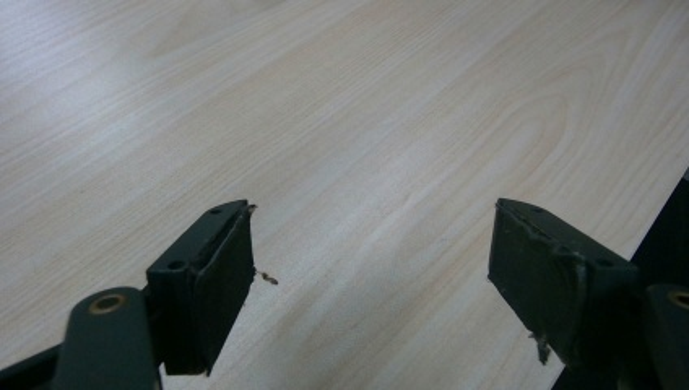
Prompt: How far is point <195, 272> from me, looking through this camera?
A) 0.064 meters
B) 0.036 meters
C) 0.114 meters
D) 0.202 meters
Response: A

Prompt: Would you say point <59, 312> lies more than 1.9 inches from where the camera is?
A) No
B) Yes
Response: B

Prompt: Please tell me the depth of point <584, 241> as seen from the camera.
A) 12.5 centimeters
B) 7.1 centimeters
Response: B

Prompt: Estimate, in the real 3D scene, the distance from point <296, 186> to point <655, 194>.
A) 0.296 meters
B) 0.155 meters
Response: B

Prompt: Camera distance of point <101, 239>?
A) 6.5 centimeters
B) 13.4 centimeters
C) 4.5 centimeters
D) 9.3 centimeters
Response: B

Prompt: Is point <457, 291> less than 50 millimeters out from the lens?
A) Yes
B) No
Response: B

